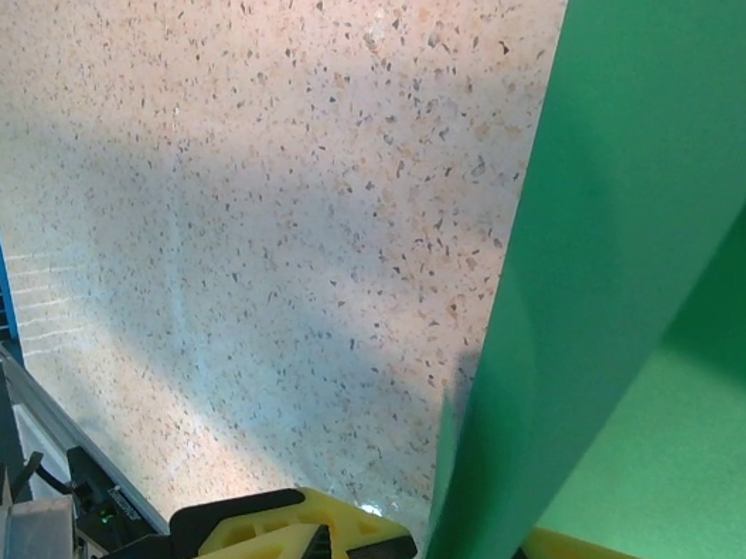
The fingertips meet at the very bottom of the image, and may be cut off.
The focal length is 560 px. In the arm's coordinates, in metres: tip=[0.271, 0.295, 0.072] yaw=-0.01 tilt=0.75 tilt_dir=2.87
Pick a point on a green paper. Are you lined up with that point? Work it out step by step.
Green paper: at (671, 106)
Going straight down, the gripper lands at: (571, 436)
Gap right in the image ≈ 0.015 m
Gap up in the image ≈ 0.072 m
Image right, in the arm's axes = (cos(yaw), sin(yaw)) = (cos(-0.01), sin(-0.01)) = (1.000, -0.010)
Image up, in the arm's axes = (-sin(yaw), cos(yaw)) = (0.010, 1.000)
Move = gap right * image right + gap up * image up = 0.015 * (1.000, -0.010) + 0.072 * (0.010, 1.000) = (0.016, 0.072) m
New position = tip + move = (0.271, 0.295) + (0.016, 0.072) = (0.287, 0.367) m
Distance to move = sqrt(0.016^2 + 0.072^2) = 0.074 m
Lined up (within 0.02 m)? 0.074 >= 0.02, so no
